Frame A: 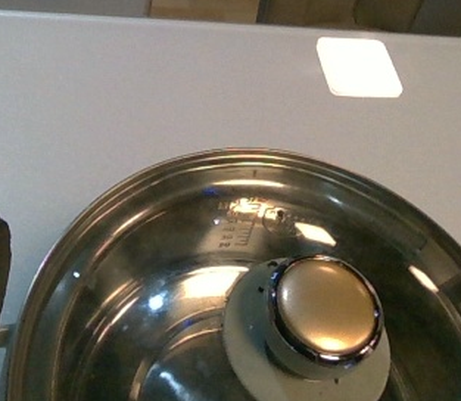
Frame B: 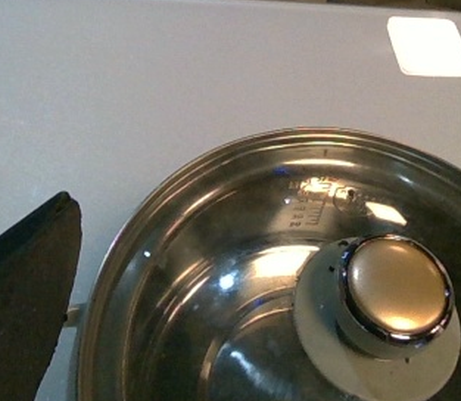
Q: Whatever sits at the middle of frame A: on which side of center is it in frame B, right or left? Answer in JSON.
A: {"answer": "right"}
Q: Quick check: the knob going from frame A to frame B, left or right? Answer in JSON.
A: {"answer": "right"}
